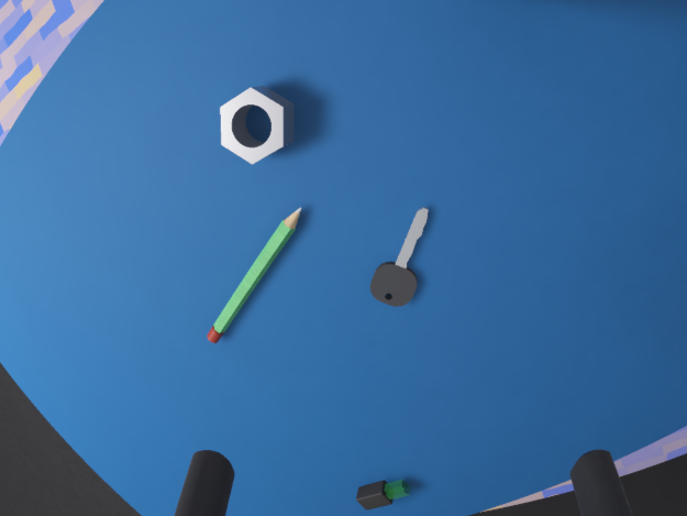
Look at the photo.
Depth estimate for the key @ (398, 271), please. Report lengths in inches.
9.4 in
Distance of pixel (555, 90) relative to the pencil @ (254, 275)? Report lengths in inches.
7.2 in
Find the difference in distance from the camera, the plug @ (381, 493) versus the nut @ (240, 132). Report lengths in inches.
3.0 in
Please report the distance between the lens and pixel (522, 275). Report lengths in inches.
9.0 in
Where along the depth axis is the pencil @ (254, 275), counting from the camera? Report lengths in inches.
9.9 in
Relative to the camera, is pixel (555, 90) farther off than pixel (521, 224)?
No
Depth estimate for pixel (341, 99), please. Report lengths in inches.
8.4 in
